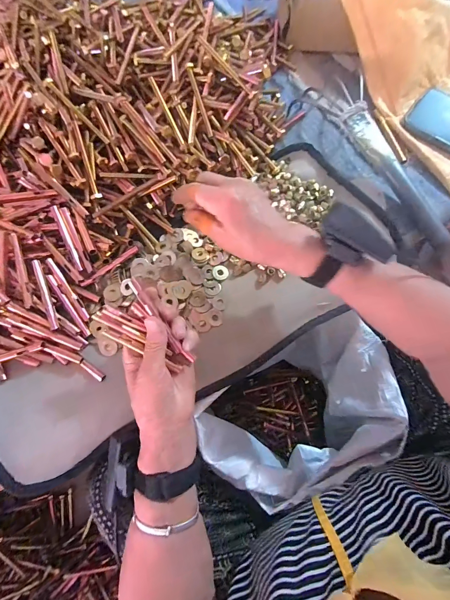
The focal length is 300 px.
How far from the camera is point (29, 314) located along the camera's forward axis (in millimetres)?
349

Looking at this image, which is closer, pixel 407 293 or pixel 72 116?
pixel 407 293

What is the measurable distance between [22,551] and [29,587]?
6.4 centimetres

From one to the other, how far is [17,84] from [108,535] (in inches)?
22.30

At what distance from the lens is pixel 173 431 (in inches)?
11.61

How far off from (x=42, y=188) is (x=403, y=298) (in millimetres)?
452

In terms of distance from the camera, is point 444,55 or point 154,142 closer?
point 154,142

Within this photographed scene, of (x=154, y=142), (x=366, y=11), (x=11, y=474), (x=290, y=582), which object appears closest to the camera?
(x=290, y=582)

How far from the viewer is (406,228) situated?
41.7cm

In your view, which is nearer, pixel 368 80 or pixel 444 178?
pixel 444 178

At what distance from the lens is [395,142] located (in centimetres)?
44.8

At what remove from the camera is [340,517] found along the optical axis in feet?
0.967

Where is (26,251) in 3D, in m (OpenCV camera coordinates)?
(-0.245, -0.060, 0.367)

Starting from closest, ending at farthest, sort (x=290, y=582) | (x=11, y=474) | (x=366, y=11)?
(x=290, y=582)
(x=11, y=474)
(x=366, y=11)

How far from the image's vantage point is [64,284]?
0.368 m

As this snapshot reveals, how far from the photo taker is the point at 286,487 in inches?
15.48

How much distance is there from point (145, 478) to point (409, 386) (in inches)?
14.47

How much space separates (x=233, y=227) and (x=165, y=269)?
132 millimetres

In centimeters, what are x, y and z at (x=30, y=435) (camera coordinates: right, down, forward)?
(-21.4, 15.0, 32.8)

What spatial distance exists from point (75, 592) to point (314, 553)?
597mm

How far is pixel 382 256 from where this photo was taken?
268 mm

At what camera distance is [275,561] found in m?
0.279

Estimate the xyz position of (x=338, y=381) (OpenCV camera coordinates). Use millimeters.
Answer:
(188, 134, 493)
